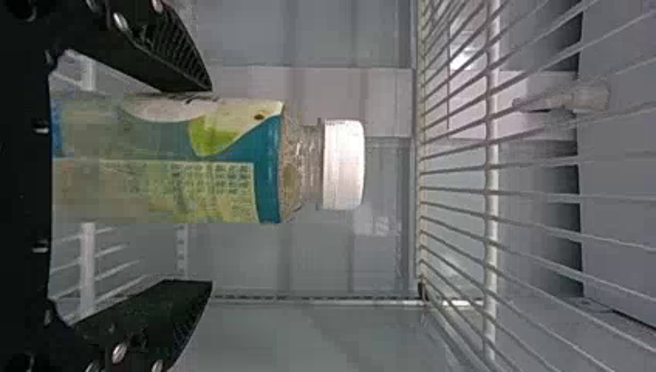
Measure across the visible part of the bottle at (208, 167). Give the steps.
Actual span ≈ 5.1 cm
Endpoints: (208, 95), (208, 220)
Apparent span = 220 - 95 = 125 px
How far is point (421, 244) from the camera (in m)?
0.397
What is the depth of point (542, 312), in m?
0.359
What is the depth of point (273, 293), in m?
0.404
